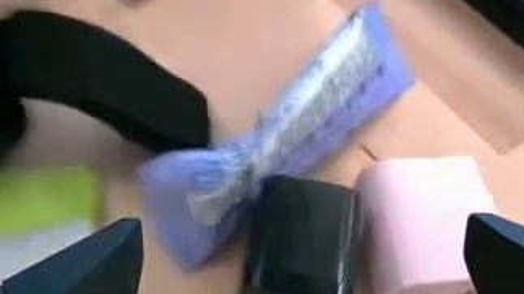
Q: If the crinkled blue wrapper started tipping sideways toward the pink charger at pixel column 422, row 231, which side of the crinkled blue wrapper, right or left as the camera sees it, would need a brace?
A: Right.
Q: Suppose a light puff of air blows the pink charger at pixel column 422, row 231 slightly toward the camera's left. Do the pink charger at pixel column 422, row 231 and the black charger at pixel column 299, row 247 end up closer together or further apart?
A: Closer together.
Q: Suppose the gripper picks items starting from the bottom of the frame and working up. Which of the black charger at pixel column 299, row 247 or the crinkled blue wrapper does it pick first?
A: The black charger.
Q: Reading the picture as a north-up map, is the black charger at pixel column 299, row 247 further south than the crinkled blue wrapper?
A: Yes.
